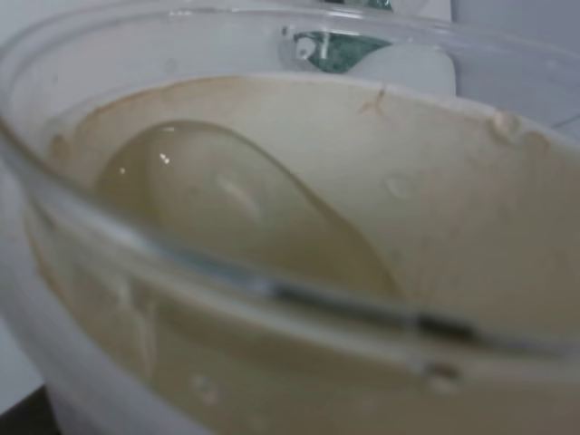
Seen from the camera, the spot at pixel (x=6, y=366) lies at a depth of 7 inches.
